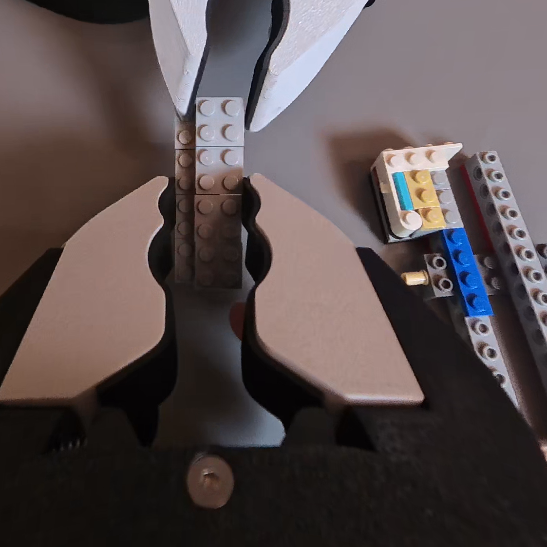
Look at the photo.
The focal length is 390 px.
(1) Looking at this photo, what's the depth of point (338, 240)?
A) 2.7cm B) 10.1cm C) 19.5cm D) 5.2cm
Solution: B) 10.1cm
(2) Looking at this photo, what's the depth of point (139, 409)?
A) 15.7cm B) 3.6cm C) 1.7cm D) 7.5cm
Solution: D) 7.5cm
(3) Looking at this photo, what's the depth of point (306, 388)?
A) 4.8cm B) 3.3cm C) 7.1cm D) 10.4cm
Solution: C) 7.1cm
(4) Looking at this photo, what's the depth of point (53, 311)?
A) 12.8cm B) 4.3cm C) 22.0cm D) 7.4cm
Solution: D) 7.4cm
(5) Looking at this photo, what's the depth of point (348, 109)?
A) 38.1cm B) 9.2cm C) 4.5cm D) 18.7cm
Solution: D) 18.7cm
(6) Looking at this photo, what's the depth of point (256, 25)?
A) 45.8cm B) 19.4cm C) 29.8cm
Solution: B) 19.4cm
